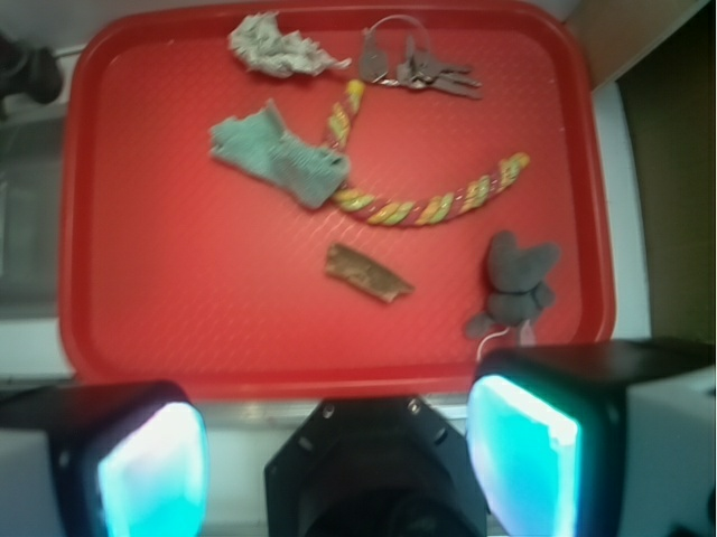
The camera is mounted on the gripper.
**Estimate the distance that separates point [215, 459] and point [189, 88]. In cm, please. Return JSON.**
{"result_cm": 28.3}

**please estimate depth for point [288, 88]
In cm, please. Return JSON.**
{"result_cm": 28.2}

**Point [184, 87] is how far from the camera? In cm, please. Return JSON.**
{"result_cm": 28.2}

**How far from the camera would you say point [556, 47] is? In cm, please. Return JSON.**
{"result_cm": 28.2}

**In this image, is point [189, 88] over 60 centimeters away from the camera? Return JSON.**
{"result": false}

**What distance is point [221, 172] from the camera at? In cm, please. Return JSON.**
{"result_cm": 27.7}

